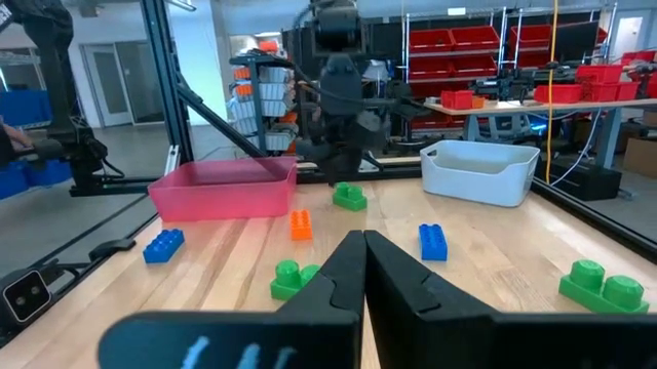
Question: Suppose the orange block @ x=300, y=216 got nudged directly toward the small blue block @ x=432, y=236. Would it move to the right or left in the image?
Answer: right

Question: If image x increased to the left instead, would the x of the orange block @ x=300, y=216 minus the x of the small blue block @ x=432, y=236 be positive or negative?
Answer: positive

